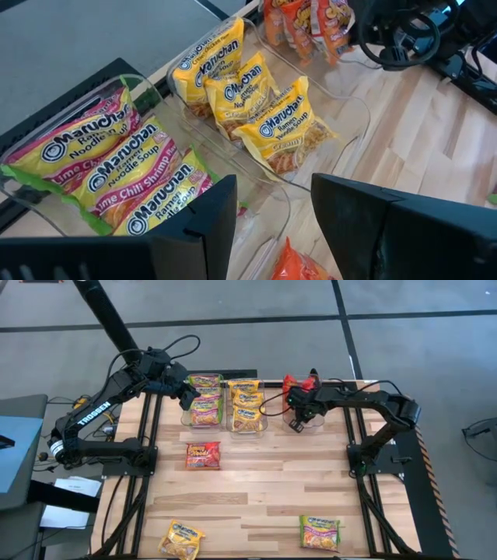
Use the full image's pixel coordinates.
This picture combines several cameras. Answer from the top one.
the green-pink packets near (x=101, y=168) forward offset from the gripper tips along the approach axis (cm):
14
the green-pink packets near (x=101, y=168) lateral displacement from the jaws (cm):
left 17
